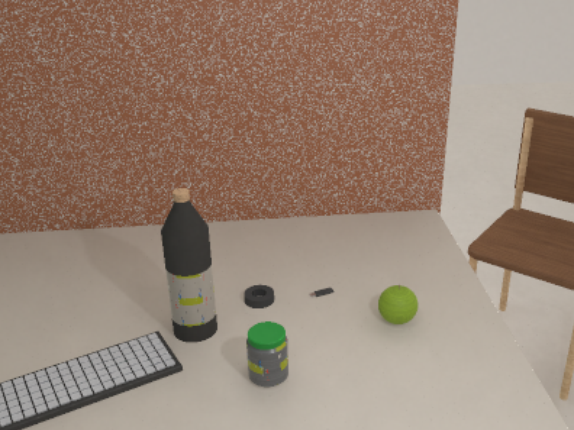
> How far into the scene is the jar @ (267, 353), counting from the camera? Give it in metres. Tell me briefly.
Its depth is about 1.21 m.
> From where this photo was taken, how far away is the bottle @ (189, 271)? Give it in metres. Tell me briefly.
Its depth is about 1.31 m.
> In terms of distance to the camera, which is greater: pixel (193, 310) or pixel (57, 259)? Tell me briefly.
I'd go with pixel (57, 259).
